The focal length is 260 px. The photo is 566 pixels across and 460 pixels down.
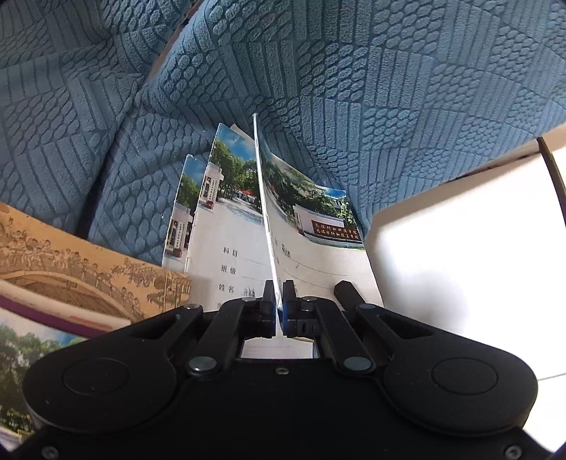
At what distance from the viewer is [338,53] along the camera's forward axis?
7.78 inches

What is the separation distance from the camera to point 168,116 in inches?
9.73

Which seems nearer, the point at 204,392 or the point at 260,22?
the point at 204,392

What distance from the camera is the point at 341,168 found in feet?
1.148

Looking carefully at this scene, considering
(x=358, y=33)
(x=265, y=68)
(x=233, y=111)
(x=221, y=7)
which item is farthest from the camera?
(x=233, y=111)

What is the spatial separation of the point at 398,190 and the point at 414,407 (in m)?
0.380

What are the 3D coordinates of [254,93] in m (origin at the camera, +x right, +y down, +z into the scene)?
(-0.025, -0.129, 0.243)

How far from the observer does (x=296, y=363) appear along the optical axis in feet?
0.202

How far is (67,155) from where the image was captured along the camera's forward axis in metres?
0.163

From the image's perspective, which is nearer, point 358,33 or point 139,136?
point 358,33

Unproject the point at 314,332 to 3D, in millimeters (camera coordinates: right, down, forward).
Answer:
(14, 43, 99)

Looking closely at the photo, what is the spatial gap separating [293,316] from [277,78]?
0.699ft

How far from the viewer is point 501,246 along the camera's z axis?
12.78 inches

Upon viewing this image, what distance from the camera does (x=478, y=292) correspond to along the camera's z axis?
0.336 meters

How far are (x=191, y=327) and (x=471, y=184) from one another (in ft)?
1.644

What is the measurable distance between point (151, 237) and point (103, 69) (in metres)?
0.179

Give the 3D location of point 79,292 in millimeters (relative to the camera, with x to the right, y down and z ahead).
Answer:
(-142, 48, 147)

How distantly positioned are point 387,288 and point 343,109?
34.6 cm

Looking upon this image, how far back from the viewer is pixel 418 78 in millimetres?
207

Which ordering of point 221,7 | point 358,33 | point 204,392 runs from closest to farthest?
point 204,392, point 221,7, point 358,33

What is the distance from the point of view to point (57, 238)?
0.471 feet

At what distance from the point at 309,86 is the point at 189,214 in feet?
0.549

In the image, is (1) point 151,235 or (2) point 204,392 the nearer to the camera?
(2) point 204,392
